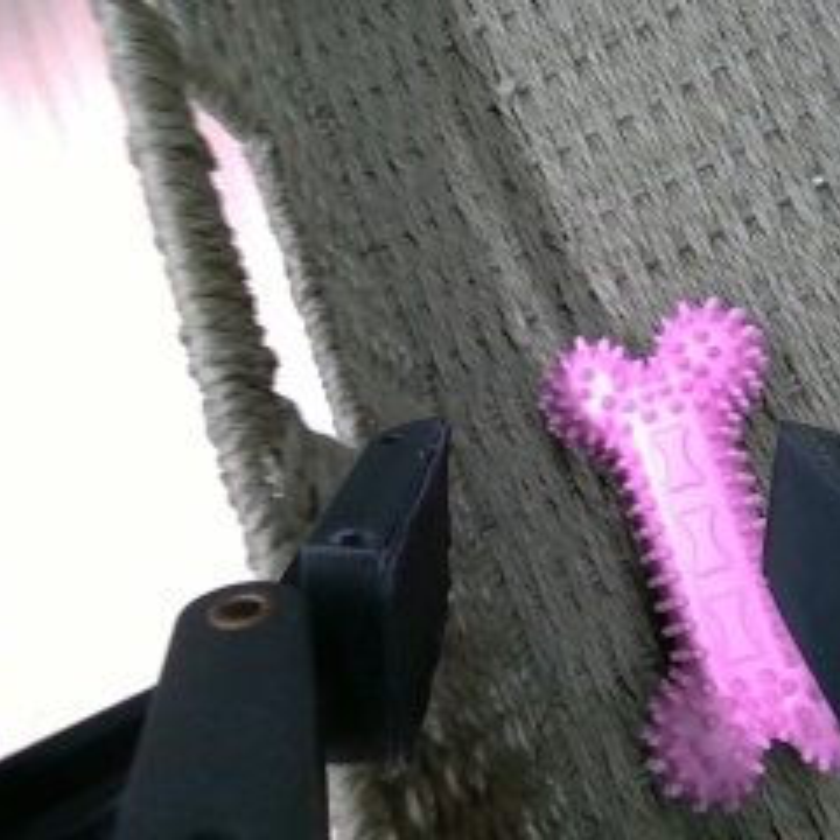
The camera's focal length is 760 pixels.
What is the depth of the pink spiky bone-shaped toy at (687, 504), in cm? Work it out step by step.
Physical span ≈ 9.7 cm
Edges: (647, 359), (762, 771)
Span in pixels = √((762 - 647)² + (771 - 359)²) = 428 px
Distance = focal length × physical span / span in pixels = 760 × 9.7 / 428 = 17.2 cm
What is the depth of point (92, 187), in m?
0.281
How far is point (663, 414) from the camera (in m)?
0.184
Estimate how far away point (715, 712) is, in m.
0.168
